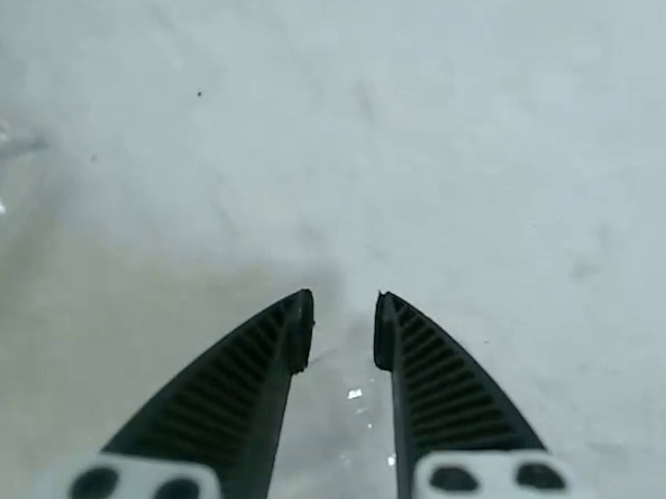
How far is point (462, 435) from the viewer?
88 mm

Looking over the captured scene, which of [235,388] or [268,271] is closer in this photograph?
[235,388]

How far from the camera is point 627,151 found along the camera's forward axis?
0.475 feet

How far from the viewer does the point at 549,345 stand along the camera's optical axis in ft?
0.508

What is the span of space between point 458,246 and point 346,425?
66 mm

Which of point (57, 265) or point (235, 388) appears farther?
point (57, 265)

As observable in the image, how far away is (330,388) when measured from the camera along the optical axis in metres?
0.156

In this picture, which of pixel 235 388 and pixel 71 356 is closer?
pixel 235 388

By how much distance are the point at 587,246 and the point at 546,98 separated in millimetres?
45

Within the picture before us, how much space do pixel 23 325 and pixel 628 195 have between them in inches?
7.08

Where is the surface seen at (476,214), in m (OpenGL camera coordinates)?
(0.042, 0.010, -0.146)

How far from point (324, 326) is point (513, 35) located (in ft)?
0.321

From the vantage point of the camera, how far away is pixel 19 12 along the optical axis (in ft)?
0.432

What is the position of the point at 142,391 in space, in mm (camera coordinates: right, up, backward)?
(-57, -43, -154)

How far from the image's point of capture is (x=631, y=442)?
0.163 meters

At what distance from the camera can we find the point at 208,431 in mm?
89

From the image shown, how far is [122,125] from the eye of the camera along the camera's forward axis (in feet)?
0.457

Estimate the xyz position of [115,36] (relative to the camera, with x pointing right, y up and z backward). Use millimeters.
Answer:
(-57, 56, -135)

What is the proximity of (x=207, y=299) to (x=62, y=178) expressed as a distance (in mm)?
51

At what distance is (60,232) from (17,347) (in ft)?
0.120

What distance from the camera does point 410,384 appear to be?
10.1cm
